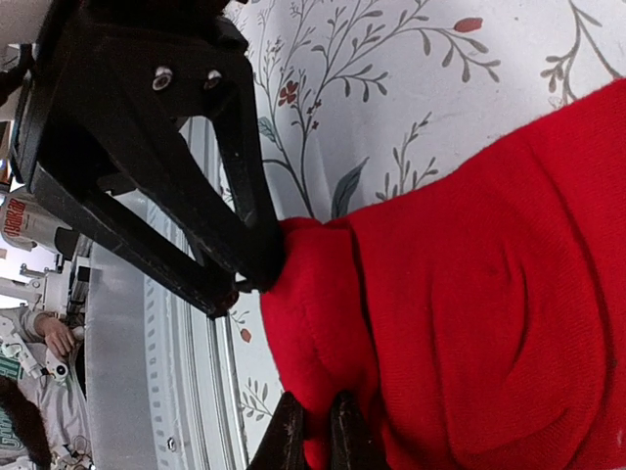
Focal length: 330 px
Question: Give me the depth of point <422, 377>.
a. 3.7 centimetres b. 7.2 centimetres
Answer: b

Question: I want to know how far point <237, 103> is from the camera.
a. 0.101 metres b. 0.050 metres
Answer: a

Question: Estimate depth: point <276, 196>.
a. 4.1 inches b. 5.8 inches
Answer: b

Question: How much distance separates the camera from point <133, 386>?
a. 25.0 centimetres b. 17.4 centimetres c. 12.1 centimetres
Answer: a

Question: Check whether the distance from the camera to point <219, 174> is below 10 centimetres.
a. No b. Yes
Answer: a

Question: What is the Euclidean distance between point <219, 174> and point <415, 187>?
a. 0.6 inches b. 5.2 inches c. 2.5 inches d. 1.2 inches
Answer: b

